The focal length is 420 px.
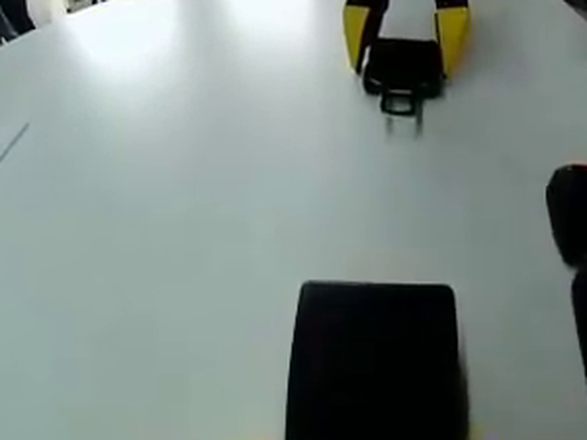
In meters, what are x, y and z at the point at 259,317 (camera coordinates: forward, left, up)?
(0.160, 0.014, -0.038)

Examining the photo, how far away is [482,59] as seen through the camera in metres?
0.279

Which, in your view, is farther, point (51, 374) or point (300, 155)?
point (300, 155)

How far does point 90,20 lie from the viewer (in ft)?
1.809

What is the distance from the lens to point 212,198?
210 millimetres

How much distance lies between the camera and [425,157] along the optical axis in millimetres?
208

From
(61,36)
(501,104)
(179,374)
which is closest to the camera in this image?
(179,374)

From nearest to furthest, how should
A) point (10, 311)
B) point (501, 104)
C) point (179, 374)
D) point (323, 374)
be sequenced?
1. point (323, 374)
2. point (179, 374)
3. point (10, 311)
4. point (501, 104)

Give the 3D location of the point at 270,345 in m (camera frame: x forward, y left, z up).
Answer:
(0.151, 0.009, -0.046)

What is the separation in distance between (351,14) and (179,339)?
9.14 inches

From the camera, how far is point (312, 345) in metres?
0.110

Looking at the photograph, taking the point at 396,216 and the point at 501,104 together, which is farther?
the point at 501,104

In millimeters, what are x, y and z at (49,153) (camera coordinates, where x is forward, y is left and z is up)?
(279, 190, 53)

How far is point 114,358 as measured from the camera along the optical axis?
156 mm

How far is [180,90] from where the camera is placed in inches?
11.81

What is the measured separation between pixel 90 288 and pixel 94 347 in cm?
3.3

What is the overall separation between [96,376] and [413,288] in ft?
0.433

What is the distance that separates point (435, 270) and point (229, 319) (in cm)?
8.5

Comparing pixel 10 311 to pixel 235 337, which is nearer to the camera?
pixel 235 337

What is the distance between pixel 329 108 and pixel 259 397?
6.98 inches

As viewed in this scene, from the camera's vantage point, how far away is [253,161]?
226 millimetres

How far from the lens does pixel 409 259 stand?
6.56 inches

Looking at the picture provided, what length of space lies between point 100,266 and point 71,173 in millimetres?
99
